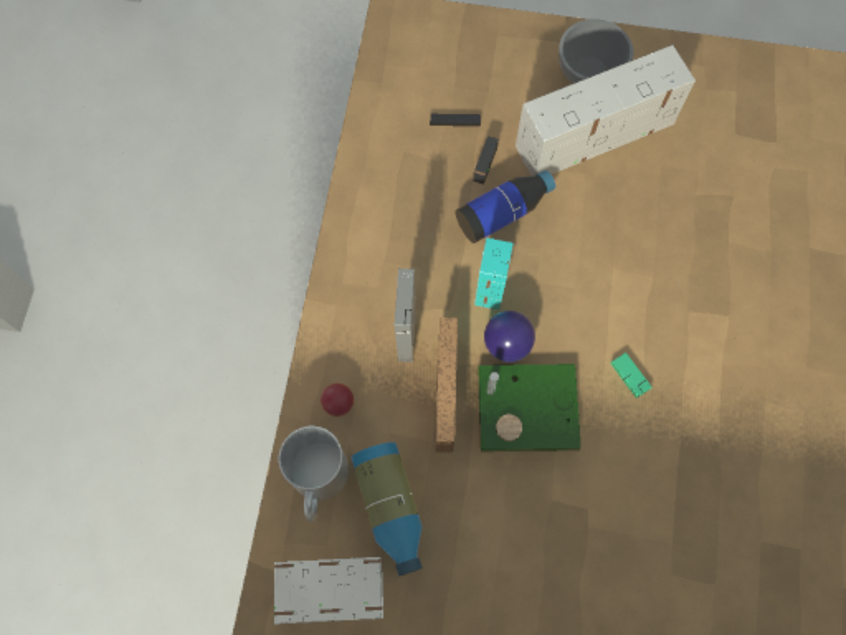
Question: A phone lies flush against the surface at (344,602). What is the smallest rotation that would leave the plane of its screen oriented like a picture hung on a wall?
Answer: Around 90 degrees.

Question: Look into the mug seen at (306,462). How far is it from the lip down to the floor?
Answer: Around 3 inches.

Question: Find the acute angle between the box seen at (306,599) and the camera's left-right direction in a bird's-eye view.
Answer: Around 3 degrees.

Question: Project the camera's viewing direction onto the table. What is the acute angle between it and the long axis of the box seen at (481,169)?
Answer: Around 21 degrees.

